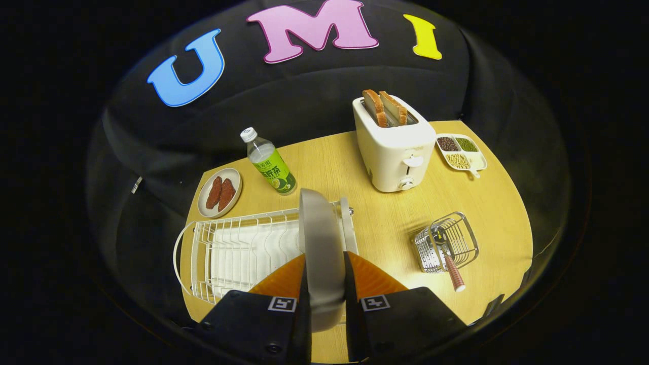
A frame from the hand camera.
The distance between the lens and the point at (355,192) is 15.3 in.
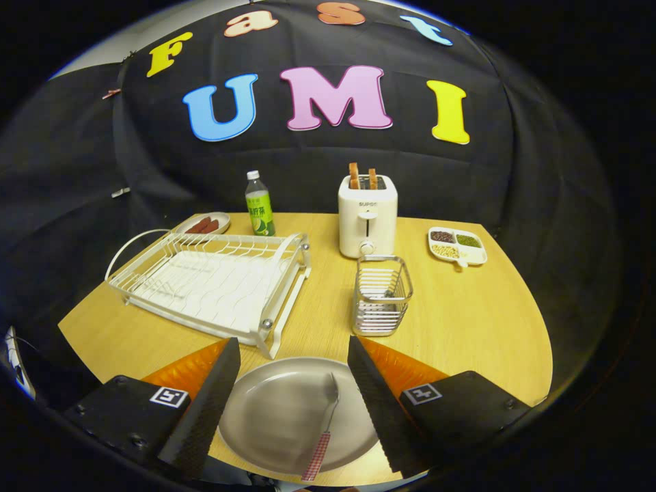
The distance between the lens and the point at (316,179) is 28.8 in.
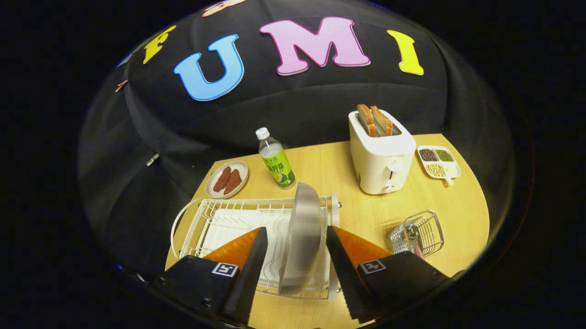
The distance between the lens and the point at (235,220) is 15.4 in.
